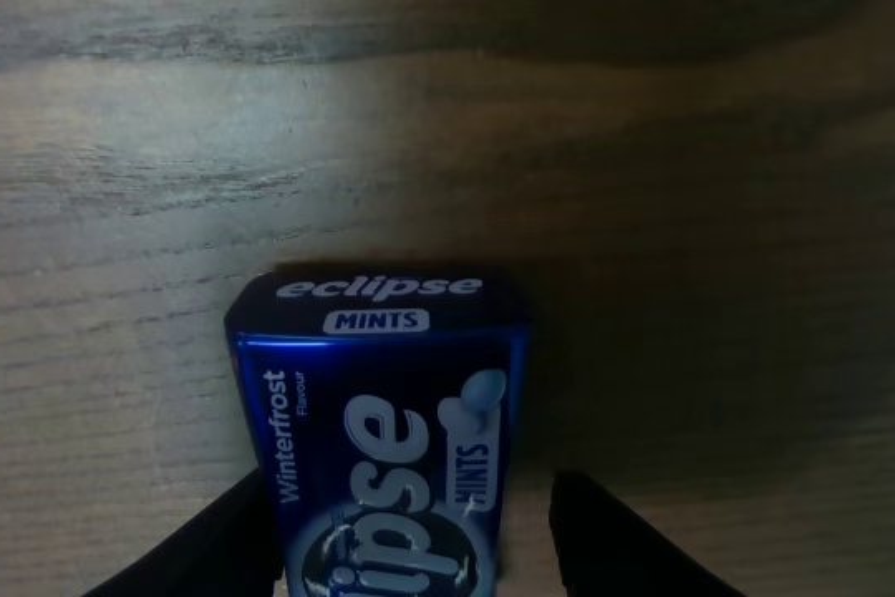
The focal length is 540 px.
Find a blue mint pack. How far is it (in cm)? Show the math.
Location: (377, 349)
Opposite edges: (252, 431), (511, 431)
Size in pixels = 511 - 252 = 259 px
Real size ~ 3.4 cm
Distance from the camera = focal length * real size / size in pixels = 540 * 3.4 / 259 = 7.1 cm
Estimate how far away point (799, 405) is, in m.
0.099
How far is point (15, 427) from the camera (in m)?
0.096
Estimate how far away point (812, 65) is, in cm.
7.6
